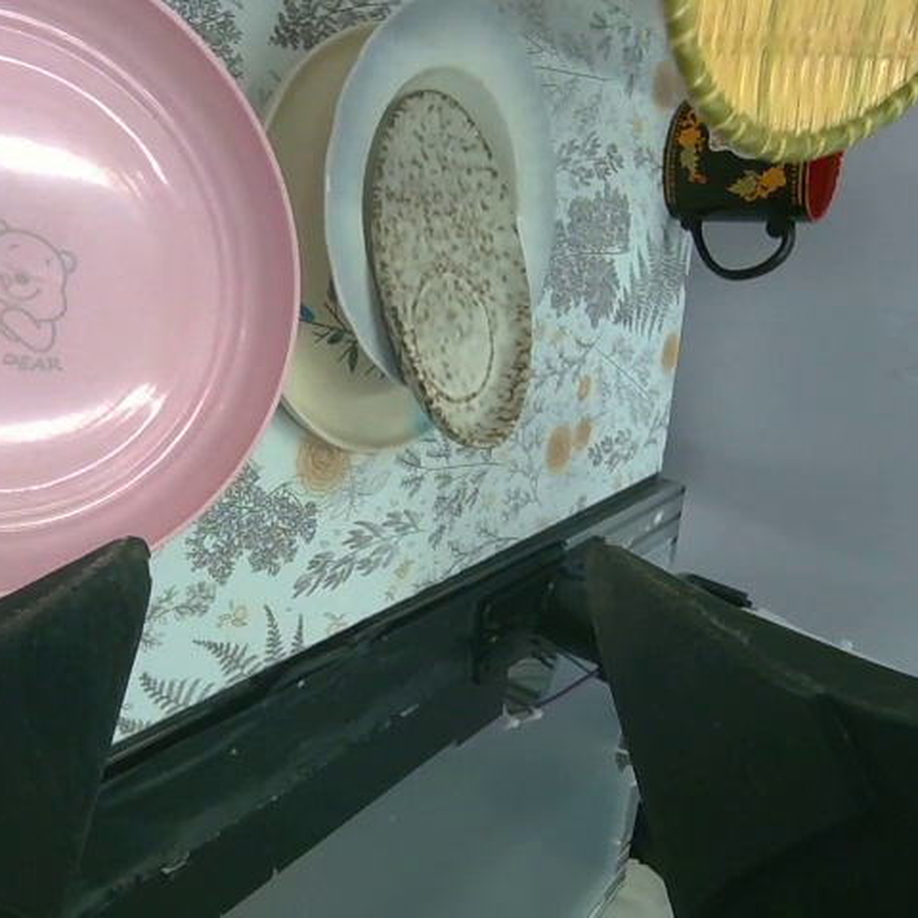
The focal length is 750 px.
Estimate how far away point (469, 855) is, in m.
0.626
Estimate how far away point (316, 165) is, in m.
0.308
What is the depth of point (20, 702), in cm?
9.6
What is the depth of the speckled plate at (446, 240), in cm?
35.0
